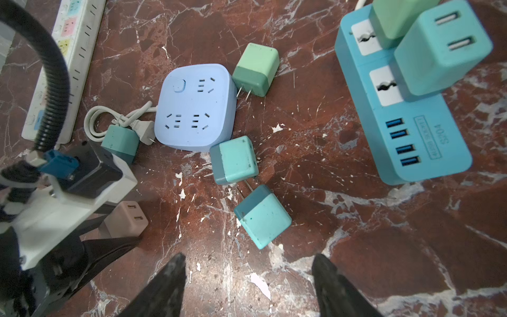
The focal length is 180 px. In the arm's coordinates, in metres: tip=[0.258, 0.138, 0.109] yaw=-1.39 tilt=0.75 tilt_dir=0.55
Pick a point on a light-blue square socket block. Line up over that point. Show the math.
Light-blue square socket block: pixel (263, 216)
Going straight down, the gripper lands at: (271, 235)
Error right in the image ≈ -0.007 m
Error up in the image ≈ 0.017 m
Image right, in the arm's axes = (cos(yaw), sin(yaw)) = (cos(-1.39), sin(-1.39)) = (0.180, -0.984)
Image up, in the arm's axes = (-sin(yaw), cos(yaw)) = (0.984, 0.180)
Move = error right * image right + error up * image up = -0.007 * (0.180, -0.984) + 0.017 * (0.984, 0.180) = (0.015, 0.010) m
Target = tip + move = (0.258, 0.138) + (0.015, 0.010) = (0.273, 0.148) m
Distance to move = sqrt(0.015^2 + 0.010^2) = 0.018 m
Lined up before moving (within 0.02 m)? 0.018 < 0.02, so yes
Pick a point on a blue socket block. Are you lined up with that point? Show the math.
Blue socket block: pixel (233, 154)
Going straight down, the gripper lands at: (271, 235)
Error right in the image ≈ -0.038 m
Error up in the image ≈ 0.075 m
Image right, in the arm's axes = (cos(yaw), sin(yaw)) = (cos(-1.39), sin(-1.39)) = (0.180, -0.984)
Image up, in the arm's axes = (-sin(yaw), cos(yaw)) = (0.984, 0.180)
Move = error right * image right + error up * image up = -0.038 * (0.180, -0.984) + 0.075 * (0.984, 0.180) = (0.067, 0.051) m
Target = tip + move = (0.258, 0.138) + (0.067, 0.051) = (0.325, 0.189) m
Distance to move = sqrt(0.067^2 + 0.051^2) = 0.084 m
Lined up (within 0.02 m)? 0.084 >= 0.02, so no
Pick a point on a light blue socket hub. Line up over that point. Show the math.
Light blue socket hub: pixel (433, 61)
Going straight down, the gripper lands at: (271, 235)
Error right in the image ≈ 0.115 m
Error up in the image ≈ 0.109 m
Image right, in the arm's axes = (cos(yaw), sin(yaw)) = (cos(-1.39), sin(-1.39)) = (0.180, -0.984)
Image up, in the arm's axes = (-sin(yaw), cos(yaw)) = (0.984, 0.180)
Move = error right * image right + error up * image up = 0.115 * (0.180, -0.984) + 0.109 * (0.984, 0.180) = (0.128, -0.094) m
Target = tip + move = (0.258, 0.138) + (0.128, -0.094) = (0.386, 0.044) m
Distance to move = sqrt(0.128^2 + (-0.094)^2) = 0.159 m
Lined up before moving (within 0.02 m)? 0.159 >= 0.02, so no
